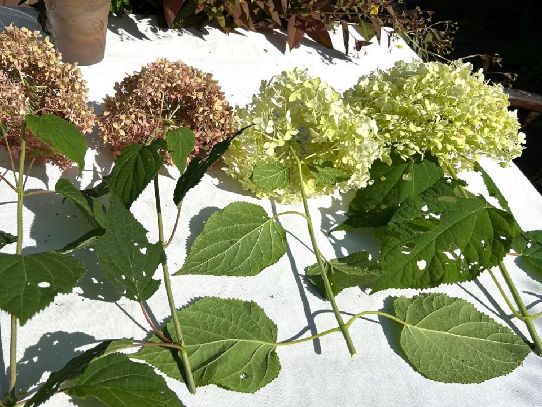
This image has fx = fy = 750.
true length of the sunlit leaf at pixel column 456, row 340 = 5 inches.
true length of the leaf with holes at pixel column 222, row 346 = 5 inches.
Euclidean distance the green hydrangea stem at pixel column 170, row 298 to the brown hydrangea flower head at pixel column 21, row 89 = 12 inches.
